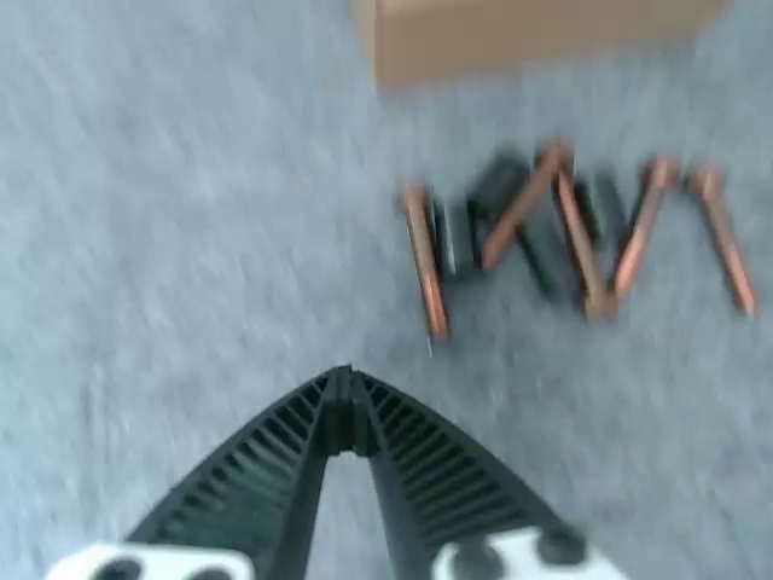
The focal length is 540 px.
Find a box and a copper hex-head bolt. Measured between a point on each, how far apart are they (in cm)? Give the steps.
Box: at (417, 39), depth ≈ 24.9 cm
Copper hex-head bolt: at (707, 180), depth ≈ 26.1 cm
Gap across the image ≈ 15.2 cm
Depth gap = 26.1 - 24.9 = 1.2 cm
Distance = √(gap across the image² + depth gap²) = √(15.2² + 1.2²) = 15.2 cm
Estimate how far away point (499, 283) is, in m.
0.255
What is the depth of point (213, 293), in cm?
24.8
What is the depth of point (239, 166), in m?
0.267
